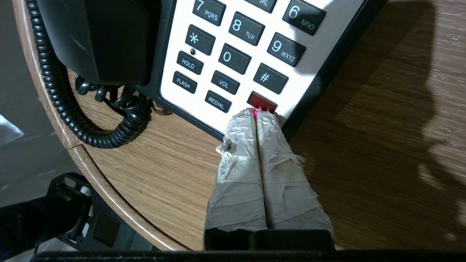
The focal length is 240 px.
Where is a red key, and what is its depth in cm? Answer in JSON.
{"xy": [262, 101], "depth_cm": 12.3}
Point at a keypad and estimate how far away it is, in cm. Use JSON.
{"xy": [236, 40], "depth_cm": 11.3}
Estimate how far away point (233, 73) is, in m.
0.121
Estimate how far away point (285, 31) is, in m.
0.103
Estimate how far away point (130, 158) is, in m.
0.220
